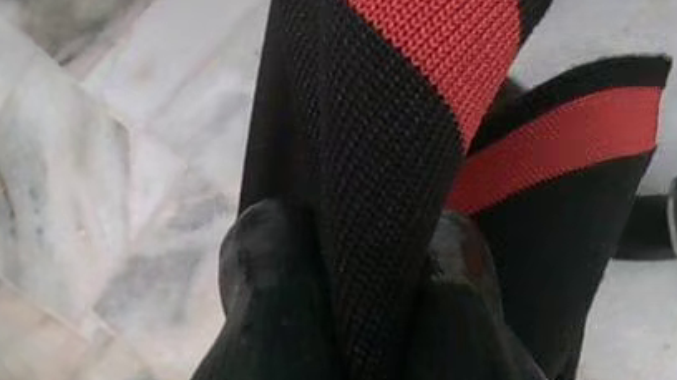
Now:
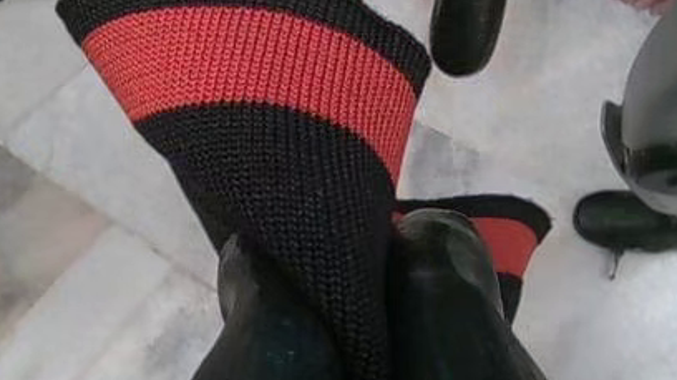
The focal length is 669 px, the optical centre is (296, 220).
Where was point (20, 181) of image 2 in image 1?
out of view
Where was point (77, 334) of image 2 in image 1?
[190, 36]
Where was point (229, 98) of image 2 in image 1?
moved
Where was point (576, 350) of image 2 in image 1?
out of view
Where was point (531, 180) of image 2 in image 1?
out of view
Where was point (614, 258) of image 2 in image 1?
out of view
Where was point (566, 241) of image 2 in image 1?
out of view
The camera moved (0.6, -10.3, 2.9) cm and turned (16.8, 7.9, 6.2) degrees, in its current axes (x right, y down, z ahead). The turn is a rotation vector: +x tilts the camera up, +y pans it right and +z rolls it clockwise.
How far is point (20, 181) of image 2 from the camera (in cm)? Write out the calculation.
In image 1: out of view, so can't triangulate
Depth by eye ≈ 91.2 cm
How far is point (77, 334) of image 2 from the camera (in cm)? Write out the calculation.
In image 1: (190, 36)
Lens distortion: small
With the camera's turn undone = (190, 36) rotated by (-16.8, -7.9, -6.2) degrees = (89, 251)
Parallax in y = 251 − 334 = -83 px
Pixels from centre = 251 − 220 = 31 px
Depth = (focal length × move down − pixels from centre × move ahead) / parallax = (669 × (-10.3) − 31 × 2.9) / (-83) = (-6890.7 − 89.9) / (-83) = -6980.6 / (-83) = 84.1 cm
